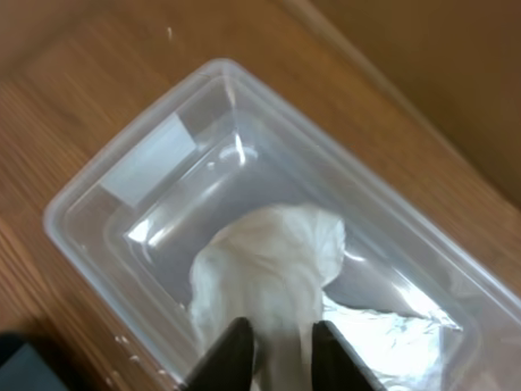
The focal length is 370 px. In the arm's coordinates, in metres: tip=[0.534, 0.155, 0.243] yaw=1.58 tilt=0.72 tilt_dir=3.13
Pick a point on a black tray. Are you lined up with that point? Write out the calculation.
Black tray: at (22, 375)
Spot straight below the gripper: (277, 315)
Offset right in the picture ≈ -0.226 m
Offset up in the picture ≈ -0.054 m
Picture right, in the arm's axes = (cos(yaw), sin(yaw)) = (cos(1.58), sin(1.58)) = (-0.009, 1.000)
Picture up, in the arm's axes = (-sin(yaw), cos(yaw)) = (-1.000, -0.009)
Move = offset right × picture right + offset up × picture up = -0.226 × (-0.009, 1.000) + (-0.054) × (-1.000, -0.009) = (0.056, -0.226) m
New position = tip + move = (0.534, 0.155) + (0.056, -0.226) = (0.590, -0.071) m
Length of the move = √(0.056² + (-0.226)²) = 0.233 m
Lined up (within 0.02 m)? 0.233 ≥ 0.02, so no
